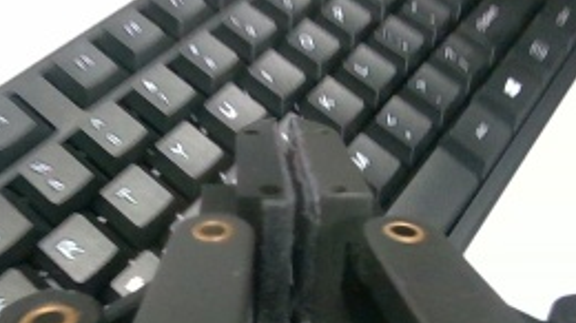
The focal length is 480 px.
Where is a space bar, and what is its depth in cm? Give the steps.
Position in the image: (439, 191)
Opposite edges: (412, 178), (457, 214)
Apparent size = sqrt((457 - 412)**2 + (214 - 178)**2) = 58 px
True size ~ 1.6 cm
Distance = focal length * true size / apparent size = 480 * 1.6 / 58 = 13.2 cm
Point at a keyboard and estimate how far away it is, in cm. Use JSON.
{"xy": [422, 40], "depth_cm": 15.7}
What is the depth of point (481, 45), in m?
0.163
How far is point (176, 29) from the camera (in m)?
0.148
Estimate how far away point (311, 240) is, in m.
0.083
